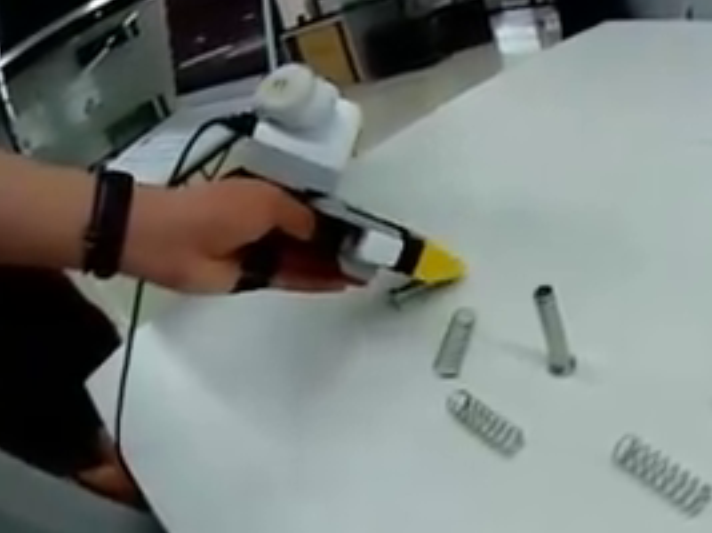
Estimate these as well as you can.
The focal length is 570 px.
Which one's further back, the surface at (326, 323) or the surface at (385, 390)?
surface at (326, 323)
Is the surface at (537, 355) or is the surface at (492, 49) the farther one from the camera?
surface at (492, 49)
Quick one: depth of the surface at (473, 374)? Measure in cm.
34.0
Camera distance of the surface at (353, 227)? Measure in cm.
36.6
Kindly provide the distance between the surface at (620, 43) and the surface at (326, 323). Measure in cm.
79.1
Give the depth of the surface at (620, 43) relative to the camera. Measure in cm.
89.5
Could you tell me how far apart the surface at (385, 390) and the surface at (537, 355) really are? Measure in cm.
10.2
